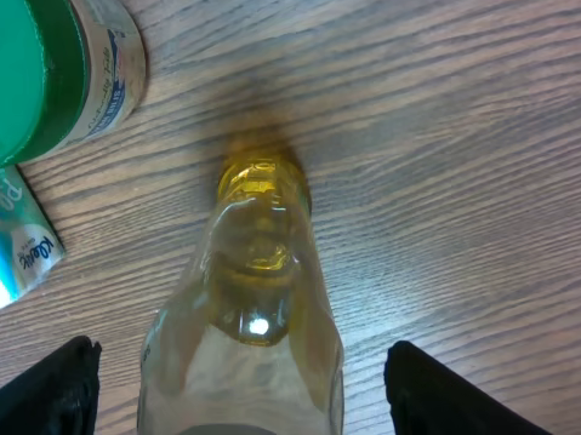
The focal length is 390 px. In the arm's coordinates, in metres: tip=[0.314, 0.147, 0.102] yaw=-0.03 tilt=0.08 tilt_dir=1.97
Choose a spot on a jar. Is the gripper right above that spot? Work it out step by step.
Jar: pixel (7, 78)
Where the gripper would land: (262, 208)
Error right in the image ≈ -0.064 m
Error up in the image ≈ 0.063 m
Image right, in the arm's axes = (cos(yaw), sin(yaw)) = (cos(-0.03), sin(-0.03)) = (1.000, -0.030)
Image up, in the arm's axes = (-sin(yaw), cos(yaw)) = (0.030, 1.000)
Move = error right · image right + error up · image up = -0.064 · (1.000, -0.030) + 0.063 · (0.030, 1.000) = (-0.062, 0.065) m
Target = tip + move = (0.314, 0.147) + (-0.062, 0.065) = (0.252, 0.212) m
Distance to move = √((-0.062)² + 0.065²) = 0.090 m
Lined up (within 0.02 m)? 0.090 ≥ 0.02, so no
